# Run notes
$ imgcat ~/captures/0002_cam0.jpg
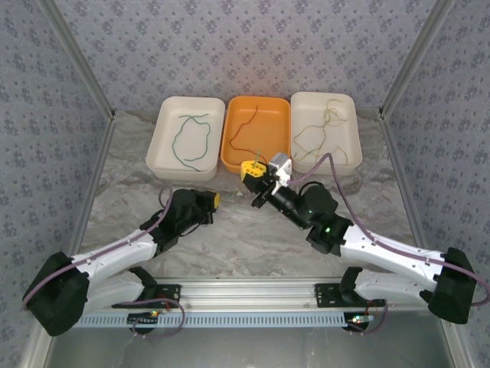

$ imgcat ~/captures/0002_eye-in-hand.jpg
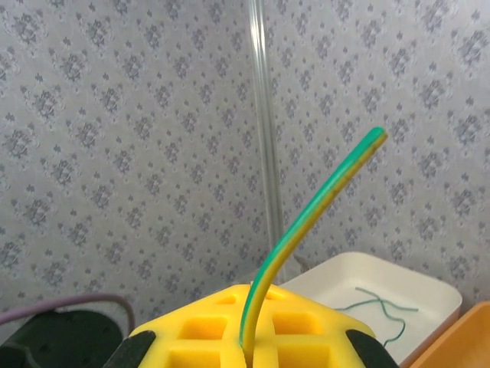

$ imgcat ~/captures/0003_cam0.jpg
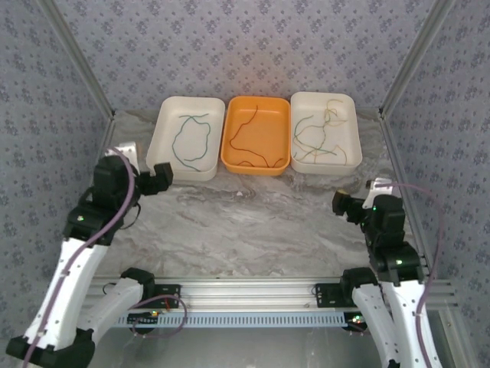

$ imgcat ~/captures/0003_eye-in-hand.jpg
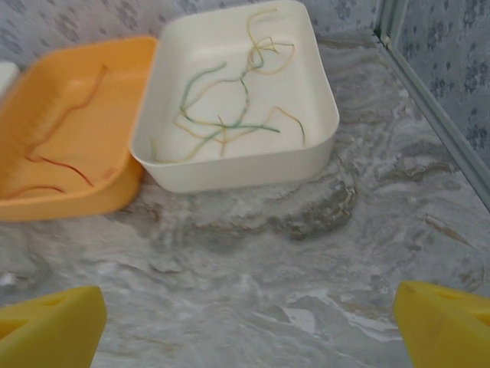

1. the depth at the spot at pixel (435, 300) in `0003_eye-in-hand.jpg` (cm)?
7.5
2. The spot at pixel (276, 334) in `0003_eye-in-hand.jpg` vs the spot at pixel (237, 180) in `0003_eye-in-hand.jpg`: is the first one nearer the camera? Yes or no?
yes
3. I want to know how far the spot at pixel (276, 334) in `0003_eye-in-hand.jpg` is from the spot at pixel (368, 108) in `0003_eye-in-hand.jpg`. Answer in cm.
34.2
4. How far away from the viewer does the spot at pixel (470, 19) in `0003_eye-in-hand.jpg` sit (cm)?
40.3
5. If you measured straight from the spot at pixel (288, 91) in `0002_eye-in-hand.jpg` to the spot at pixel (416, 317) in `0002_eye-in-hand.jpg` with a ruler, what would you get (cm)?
59.3
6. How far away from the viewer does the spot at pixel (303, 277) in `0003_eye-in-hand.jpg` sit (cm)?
31.9
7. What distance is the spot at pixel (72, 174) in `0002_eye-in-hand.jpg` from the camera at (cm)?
58.7
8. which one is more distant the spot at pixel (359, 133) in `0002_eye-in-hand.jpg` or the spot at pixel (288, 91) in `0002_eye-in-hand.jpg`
spot at pixel (288, 91) in `0002_eye-in-hand.jpg`
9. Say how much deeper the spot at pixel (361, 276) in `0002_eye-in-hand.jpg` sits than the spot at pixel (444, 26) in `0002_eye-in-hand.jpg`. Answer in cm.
19.4
